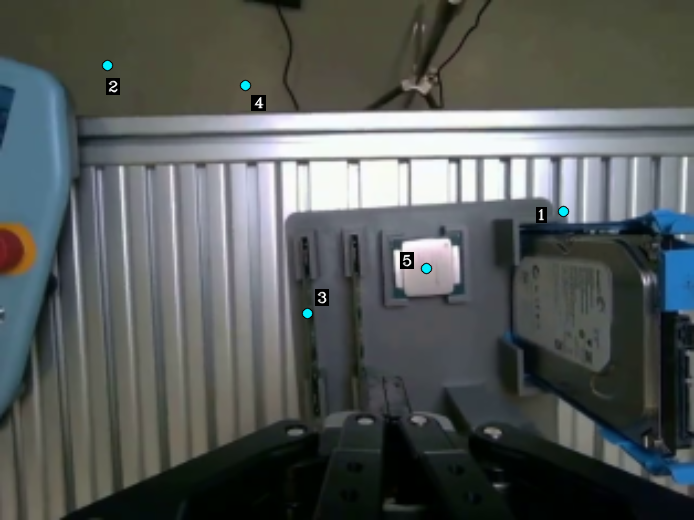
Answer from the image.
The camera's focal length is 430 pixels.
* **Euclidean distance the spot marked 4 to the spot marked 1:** 99.8 cm
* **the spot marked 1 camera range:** 33.6 cm
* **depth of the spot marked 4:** 112.1 cm
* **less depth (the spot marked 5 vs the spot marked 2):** the spot marked 5
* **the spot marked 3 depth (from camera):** 33.1 cm
